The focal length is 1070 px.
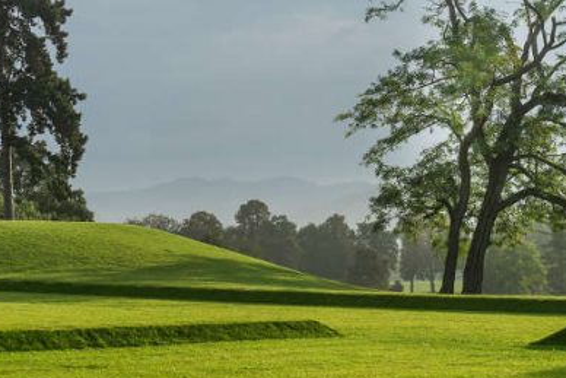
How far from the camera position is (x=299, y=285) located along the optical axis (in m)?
50.5

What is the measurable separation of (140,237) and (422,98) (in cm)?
2032

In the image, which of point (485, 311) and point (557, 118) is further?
point (557, 118)

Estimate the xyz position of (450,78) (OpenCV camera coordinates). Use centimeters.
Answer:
(785, -521, 4984)

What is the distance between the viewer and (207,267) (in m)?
54.4

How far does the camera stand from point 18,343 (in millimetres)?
22900

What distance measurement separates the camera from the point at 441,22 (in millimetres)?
54129

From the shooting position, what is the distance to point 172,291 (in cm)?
4256

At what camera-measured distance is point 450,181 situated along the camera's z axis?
52.3 metres

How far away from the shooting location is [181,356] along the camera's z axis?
21304 millimetres

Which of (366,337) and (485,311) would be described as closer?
(366,337)

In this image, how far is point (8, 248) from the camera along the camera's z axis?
53564 mm

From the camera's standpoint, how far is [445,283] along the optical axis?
5384 centimetres

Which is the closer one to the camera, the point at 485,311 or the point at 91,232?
the point at 485,311

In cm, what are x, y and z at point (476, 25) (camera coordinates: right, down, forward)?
(915, -773, 5005)

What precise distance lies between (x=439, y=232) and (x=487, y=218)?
17.3 ft

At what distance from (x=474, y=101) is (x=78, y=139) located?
87.7 ft

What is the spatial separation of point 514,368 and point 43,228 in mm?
43788

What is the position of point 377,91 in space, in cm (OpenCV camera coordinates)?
(450, -467, 5084)

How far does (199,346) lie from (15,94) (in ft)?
141

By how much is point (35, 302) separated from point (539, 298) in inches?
697

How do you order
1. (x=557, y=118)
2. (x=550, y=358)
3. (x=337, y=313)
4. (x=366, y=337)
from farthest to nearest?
(x=557, y=118), (x=337, y=313), (x=366, y=337), (x=550, y=358)

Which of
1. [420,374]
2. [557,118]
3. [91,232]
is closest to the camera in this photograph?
[420,374]
